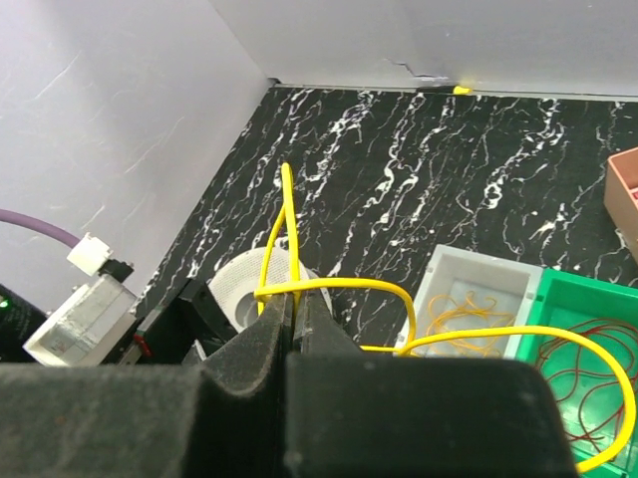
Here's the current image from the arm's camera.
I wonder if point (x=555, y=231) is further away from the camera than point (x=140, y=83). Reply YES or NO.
NO
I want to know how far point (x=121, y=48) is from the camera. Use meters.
0.750 metres
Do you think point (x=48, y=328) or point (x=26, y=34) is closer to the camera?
point (x=48, y=328)
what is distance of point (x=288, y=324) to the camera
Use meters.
0.107 metres
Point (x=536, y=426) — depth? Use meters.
0.030 metres
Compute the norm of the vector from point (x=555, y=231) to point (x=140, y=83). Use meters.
0.728 metres
